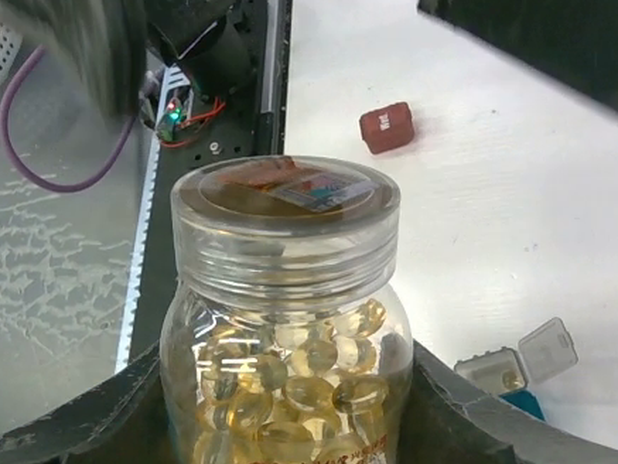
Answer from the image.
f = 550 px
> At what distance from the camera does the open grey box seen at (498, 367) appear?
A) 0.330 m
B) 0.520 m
A) 0.330 m
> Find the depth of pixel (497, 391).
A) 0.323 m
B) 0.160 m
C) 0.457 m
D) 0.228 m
A) 0.323 m
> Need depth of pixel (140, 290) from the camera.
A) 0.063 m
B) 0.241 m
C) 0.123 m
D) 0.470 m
D) 0.470 m
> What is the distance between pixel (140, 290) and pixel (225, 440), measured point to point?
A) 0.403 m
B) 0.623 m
A) 0.403 m
